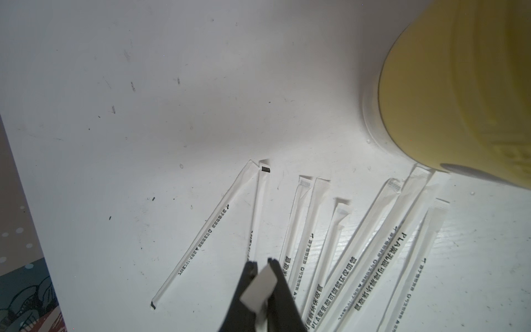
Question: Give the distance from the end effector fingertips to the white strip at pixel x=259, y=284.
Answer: Approximately 0.8 in.

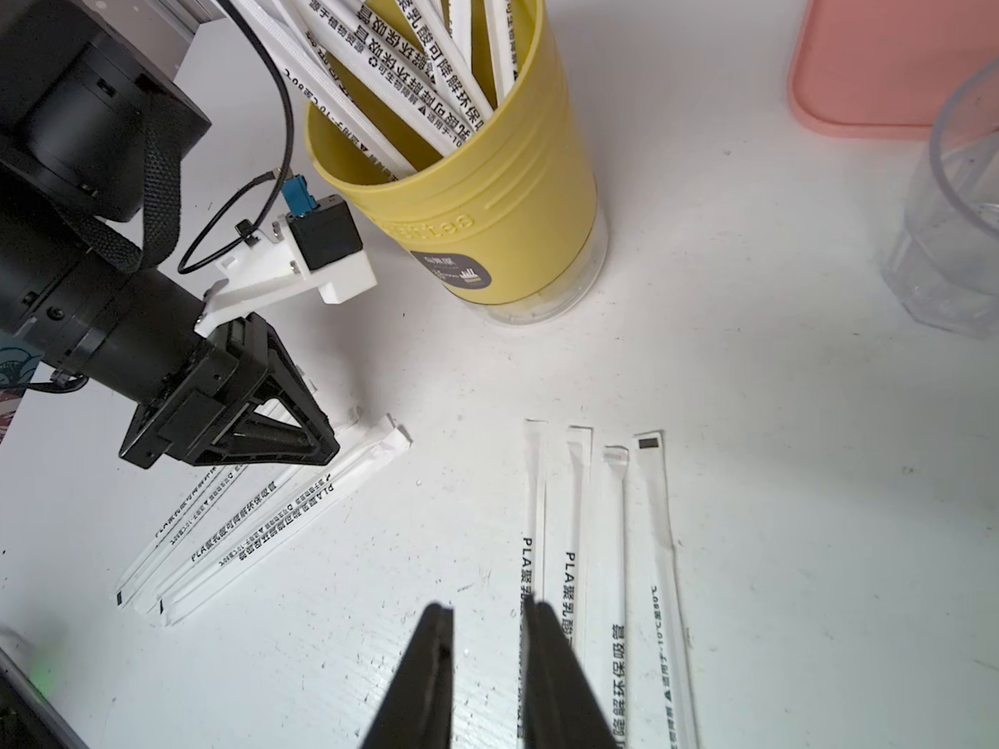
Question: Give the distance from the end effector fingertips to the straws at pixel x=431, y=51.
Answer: Approximately 8.8 in.

